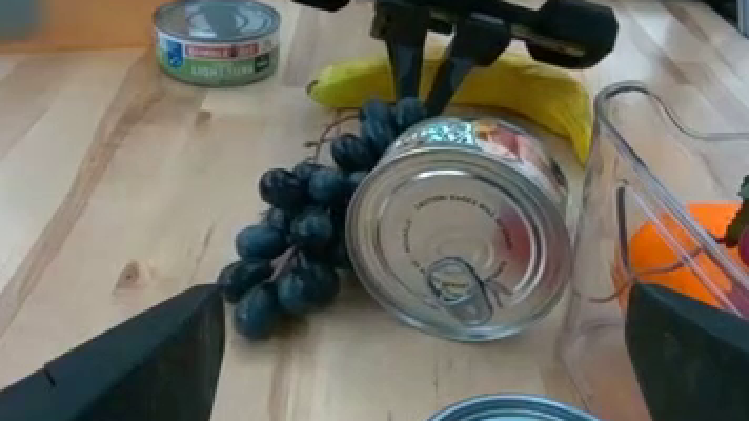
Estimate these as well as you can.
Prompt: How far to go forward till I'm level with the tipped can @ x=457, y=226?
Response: Around 133 millimeters to go.

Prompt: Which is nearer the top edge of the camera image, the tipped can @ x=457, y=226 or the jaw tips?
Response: The tipped can @ x=457, y=226 is closer to the top edge than the jaw tips.

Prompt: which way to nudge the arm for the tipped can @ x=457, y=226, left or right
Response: Right, that's it.

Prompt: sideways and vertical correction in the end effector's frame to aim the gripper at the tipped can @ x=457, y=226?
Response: You'd move 22 millimeters right and 41 millimeters down.

